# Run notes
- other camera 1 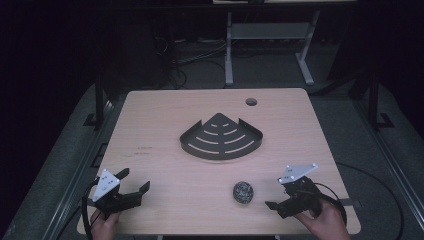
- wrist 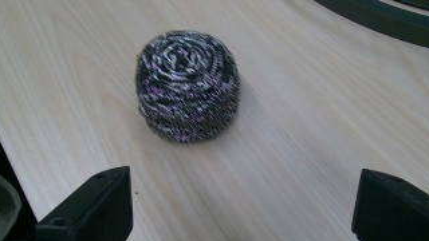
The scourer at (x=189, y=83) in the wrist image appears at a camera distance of 14.9 centimetres.
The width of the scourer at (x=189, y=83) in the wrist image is 5.5 centimetres.
